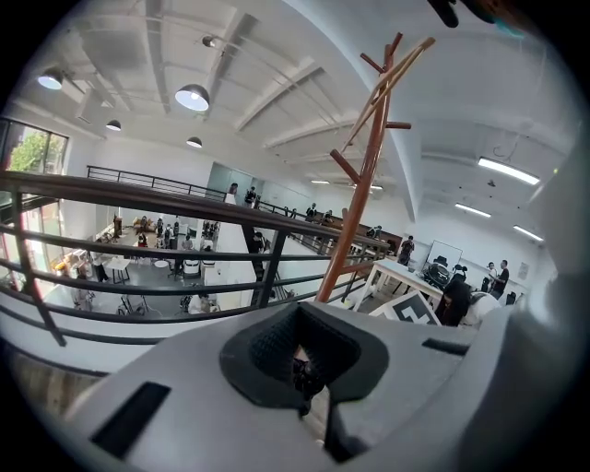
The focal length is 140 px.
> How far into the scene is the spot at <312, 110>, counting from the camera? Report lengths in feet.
11.6
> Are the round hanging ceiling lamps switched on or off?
At least one of the round hanging lamps is glowing, so it appears to be on.
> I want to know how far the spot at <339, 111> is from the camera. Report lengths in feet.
10.2
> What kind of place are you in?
A large indoor workspace with an upper level
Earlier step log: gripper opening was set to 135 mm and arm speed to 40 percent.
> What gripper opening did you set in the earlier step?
The gripper opening was set to 135 mm.
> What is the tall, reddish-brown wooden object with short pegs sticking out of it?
A coat rack
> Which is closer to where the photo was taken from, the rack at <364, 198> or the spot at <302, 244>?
rack at <364, 198>
